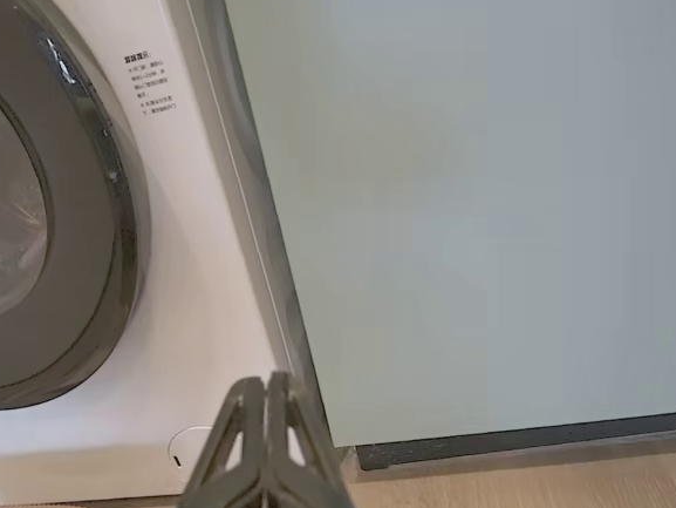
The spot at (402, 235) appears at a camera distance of 0.530 m.
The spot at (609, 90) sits 0.478 m from the camera.
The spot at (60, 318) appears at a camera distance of 0.525 m.
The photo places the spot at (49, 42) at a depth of 0.418 m.
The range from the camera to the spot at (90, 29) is 0.434 m.
